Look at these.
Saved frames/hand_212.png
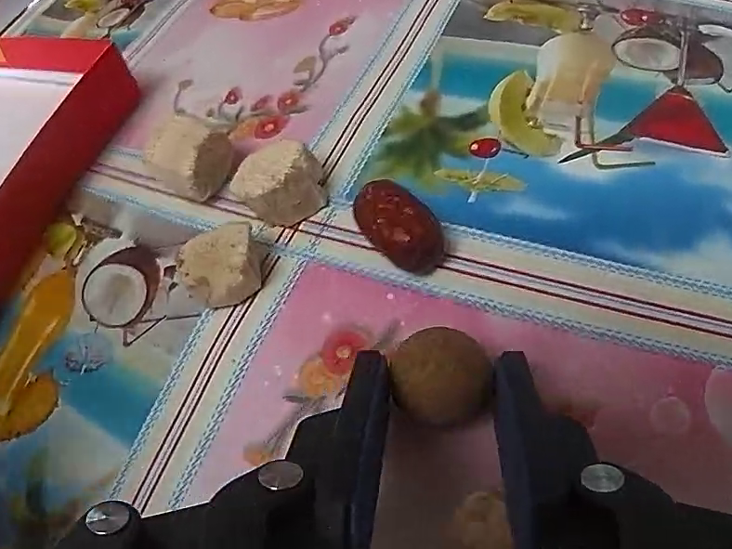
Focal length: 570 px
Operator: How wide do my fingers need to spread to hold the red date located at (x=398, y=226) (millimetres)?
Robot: 17
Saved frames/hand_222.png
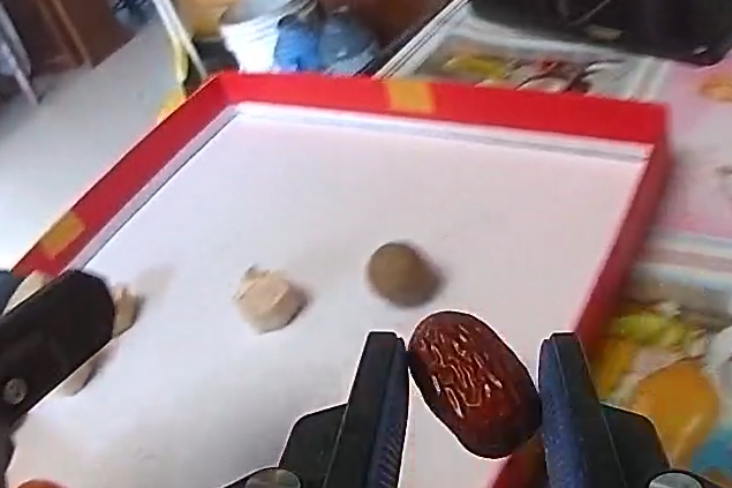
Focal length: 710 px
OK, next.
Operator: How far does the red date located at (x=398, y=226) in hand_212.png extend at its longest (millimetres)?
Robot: 29
